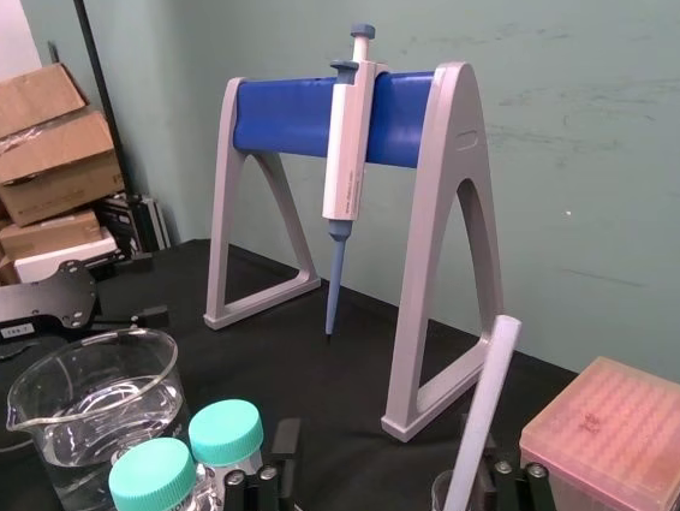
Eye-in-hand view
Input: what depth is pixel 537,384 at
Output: Roughly 41.4cm
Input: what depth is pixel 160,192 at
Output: Roughly 168.2cm
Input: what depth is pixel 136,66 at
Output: Roughly 150.0cm
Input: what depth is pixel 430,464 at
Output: Roughly 34.3cm
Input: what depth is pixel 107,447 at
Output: Roughly 26.2cm
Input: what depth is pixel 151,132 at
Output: Roughly 157.9cm
